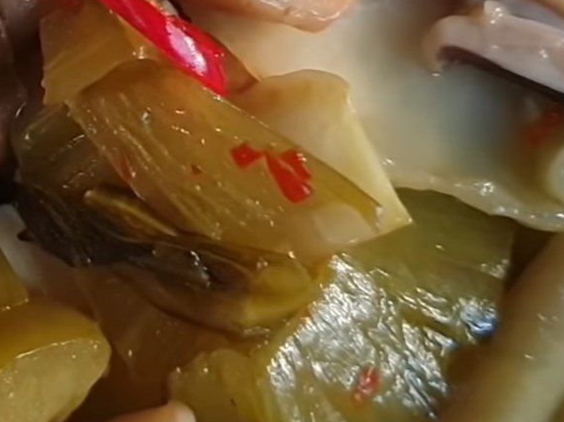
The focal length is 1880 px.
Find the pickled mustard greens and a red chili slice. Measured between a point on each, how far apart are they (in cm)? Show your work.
Pickled mustard greens: pixel (219, 166), depth ≈ 17.4 cm
Red chili slice: pixel (156, 25), depth ≈ 17.8 cm
Gap across the image ≈ 1.4 cm
Depth gap = 17.8 − 17.4 = 0.4 cm
Distance = √(gap across the image² + depth gap²) = √(1.4² + 0.4²) = 1.5 cm
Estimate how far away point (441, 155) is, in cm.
19.1
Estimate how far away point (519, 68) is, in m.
0.188
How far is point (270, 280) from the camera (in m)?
0.175
